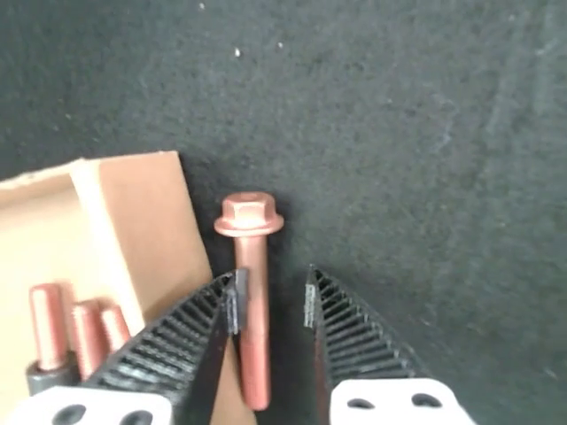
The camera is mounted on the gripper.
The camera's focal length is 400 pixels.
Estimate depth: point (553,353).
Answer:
136 mm or so.
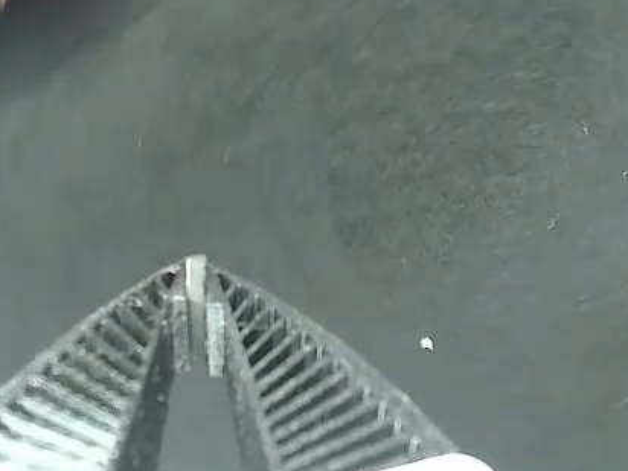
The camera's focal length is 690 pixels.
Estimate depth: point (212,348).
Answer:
121 mm or so.
